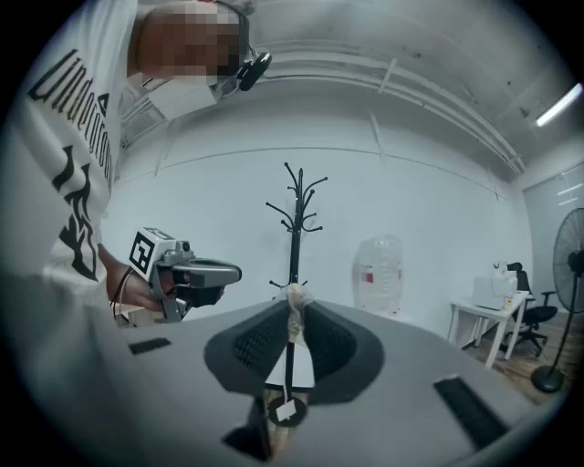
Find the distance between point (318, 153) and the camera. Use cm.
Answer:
113.0 centimeters.
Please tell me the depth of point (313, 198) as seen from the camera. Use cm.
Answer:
105.6 centimeters.
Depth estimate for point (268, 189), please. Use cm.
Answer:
110.2 centimeters.
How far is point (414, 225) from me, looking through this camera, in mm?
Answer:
948 millimeters.
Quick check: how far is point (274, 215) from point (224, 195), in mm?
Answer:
505 millimeters.
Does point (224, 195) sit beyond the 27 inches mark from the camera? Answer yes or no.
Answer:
Yes.
